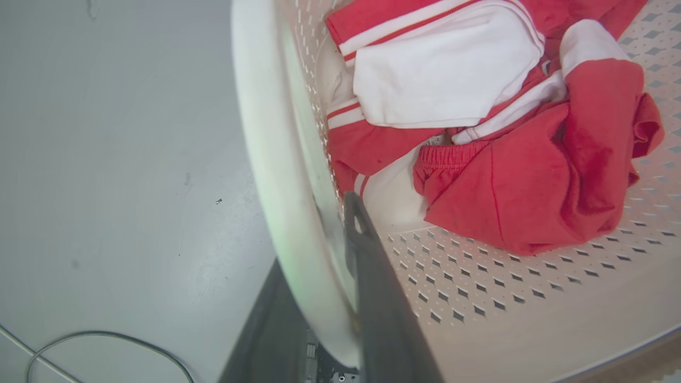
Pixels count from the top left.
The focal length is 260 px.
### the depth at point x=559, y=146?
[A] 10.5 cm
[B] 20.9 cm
B

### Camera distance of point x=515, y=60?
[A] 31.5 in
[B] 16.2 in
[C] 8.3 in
C

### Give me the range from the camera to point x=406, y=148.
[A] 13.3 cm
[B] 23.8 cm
B

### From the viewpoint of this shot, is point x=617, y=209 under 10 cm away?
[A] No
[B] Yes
A

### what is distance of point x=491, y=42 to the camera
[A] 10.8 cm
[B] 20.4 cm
B

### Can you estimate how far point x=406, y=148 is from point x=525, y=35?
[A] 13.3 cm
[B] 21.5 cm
A

